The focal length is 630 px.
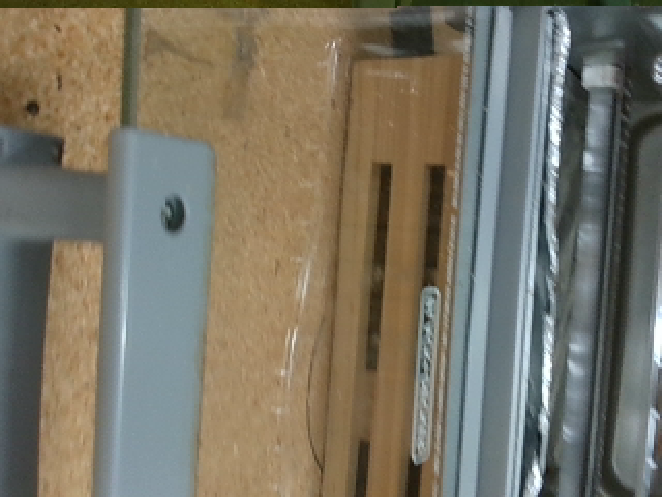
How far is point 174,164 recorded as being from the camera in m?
0.115

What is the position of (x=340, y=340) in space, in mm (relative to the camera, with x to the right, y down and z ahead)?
(0, 43, 287)

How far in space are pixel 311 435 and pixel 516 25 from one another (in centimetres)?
19.1

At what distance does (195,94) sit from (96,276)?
0.219 ft

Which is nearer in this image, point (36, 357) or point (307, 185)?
point (36, 357)

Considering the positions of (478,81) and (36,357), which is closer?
(36,357)

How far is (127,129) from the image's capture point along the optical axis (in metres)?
0.108

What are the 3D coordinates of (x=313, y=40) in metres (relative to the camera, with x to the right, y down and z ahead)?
(-0.011, -0.083, 0.256)

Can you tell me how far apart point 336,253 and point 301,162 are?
0.160 feet

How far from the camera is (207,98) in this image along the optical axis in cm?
21.0

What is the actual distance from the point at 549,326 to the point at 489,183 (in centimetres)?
6.3

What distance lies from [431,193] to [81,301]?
145 millimetres

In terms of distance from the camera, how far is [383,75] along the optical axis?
27.4cm

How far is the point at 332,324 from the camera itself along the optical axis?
287 millimetres

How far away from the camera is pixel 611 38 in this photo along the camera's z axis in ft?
0.924

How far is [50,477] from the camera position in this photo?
0.173 m

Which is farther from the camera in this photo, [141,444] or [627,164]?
[627,164]

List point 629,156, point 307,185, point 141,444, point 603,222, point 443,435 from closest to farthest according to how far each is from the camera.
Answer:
point 141,444, point 443,435, point 307,185, point 603,222, point 629,156

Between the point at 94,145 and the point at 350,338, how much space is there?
148 mm

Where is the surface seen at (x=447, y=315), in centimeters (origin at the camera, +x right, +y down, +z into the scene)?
(4.0, 2.6, 23.4)

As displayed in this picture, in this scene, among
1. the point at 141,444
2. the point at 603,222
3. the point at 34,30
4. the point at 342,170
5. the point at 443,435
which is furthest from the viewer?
the point at 603,222

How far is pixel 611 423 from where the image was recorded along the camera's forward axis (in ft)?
1.462

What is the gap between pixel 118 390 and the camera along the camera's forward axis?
0.109m
